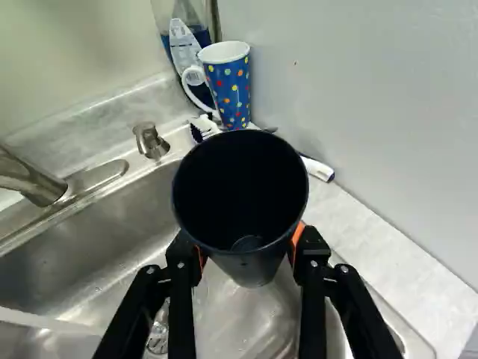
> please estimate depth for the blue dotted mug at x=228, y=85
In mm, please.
309 millimetres
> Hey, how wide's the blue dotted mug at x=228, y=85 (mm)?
124 millimetres
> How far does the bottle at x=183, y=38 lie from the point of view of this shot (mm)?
306 millimetres
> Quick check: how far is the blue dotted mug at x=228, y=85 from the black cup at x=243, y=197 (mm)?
235 millimetres
